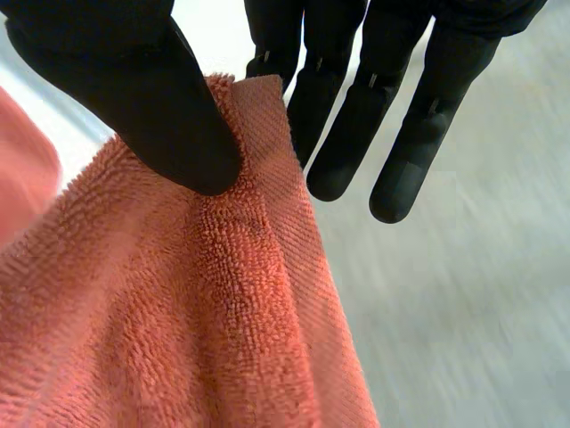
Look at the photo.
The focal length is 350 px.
Measured from the camera, pixel (377, 165) is 27.9 in away.
